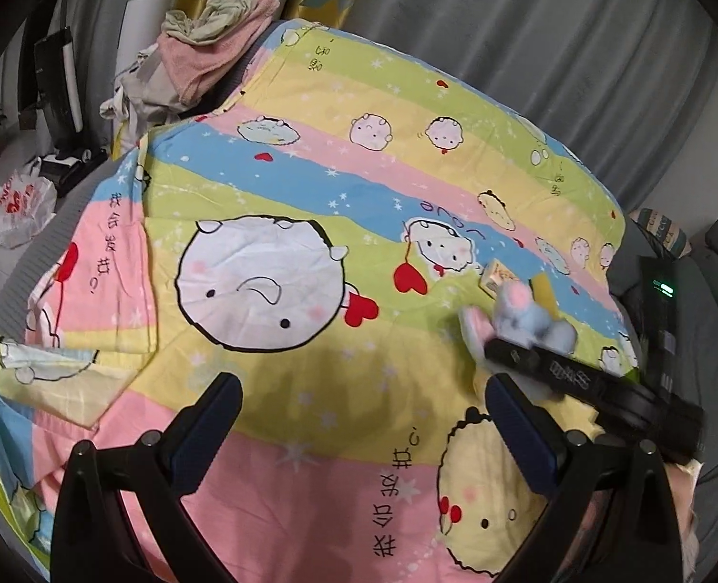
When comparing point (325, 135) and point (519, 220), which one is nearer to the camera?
point (325, 135)

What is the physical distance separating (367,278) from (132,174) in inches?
10.25

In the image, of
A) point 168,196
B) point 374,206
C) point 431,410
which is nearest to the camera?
point 431,410

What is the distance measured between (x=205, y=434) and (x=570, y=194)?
2.484 ft

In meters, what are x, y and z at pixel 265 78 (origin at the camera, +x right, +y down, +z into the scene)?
(-0.171, -0.382, 0.406)

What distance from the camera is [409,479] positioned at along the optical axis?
0.166 meters

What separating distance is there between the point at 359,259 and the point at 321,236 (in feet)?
0.144

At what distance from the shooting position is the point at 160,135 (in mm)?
270

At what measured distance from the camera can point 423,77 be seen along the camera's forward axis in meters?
0.436

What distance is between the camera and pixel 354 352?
0.733ft

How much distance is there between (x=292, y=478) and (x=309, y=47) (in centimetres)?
61.1

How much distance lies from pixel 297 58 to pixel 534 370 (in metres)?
0.574

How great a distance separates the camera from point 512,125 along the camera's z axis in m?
0.484

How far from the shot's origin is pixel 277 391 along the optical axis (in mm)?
181

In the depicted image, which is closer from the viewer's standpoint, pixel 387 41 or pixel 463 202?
pixel 463 202

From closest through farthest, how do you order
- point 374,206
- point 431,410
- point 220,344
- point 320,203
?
point 220,344
point 431,410
point 320,203
point 374,206

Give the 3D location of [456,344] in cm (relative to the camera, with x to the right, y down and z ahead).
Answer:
(9.2, 5.0, 26.1)

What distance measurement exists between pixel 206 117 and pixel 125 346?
378 mm

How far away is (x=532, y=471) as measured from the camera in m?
0.063

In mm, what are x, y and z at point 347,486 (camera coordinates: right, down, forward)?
(-8, 122, 153)

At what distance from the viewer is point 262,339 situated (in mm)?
200

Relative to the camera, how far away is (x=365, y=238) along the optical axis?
310 mm

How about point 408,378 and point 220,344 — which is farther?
point 408,378
